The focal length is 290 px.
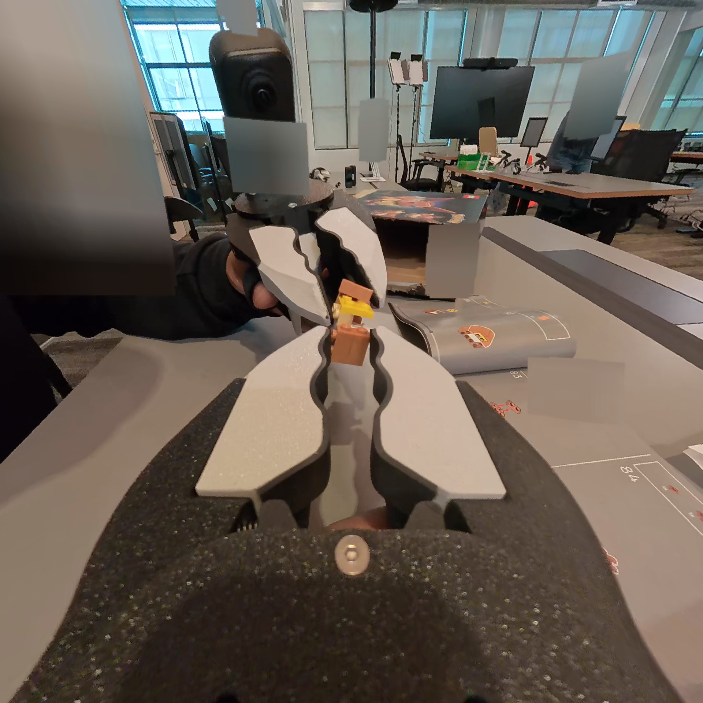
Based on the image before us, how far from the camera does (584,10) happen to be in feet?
15.674

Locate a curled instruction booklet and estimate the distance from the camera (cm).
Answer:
[494, 334], 25.2 cm

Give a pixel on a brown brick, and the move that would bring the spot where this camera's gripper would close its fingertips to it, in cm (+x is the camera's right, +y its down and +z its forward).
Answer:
(350, 344), offset (0.0, 0.6, -0.6)

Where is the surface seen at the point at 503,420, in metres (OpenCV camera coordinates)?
(0.042, 0.019, 0.081)

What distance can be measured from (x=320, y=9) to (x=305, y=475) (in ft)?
22.528

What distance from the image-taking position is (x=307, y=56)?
16.026 ft

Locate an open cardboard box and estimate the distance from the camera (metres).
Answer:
(410,247), 0.556 metres

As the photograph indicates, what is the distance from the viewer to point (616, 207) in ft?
6.769

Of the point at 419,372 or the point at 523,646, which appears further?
the point at 419,372

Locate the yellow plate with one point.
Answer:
[353, 309]

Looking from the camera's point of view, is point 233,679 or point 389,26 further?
point 389,26

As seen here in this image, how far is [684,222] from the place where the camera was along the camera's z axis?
3699 mm

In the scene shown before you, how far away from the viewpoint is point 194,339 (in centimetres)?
32.9

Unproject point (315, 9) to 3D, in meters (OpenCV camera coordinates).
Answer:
(-0.554, -5.195, 4.483)

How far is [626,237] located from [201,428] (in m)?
4.671

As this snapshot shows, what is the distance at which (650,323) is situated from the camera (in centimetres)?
33.0

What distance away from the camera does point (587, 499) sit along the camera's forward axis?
173mm

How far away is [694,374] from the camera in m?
0.260

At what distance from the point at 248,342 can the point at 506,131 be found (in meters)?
5.982

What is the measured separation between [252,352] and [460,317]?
21.4 centimetres

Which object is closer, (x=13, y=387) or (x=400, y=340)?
(x=400, y=340)
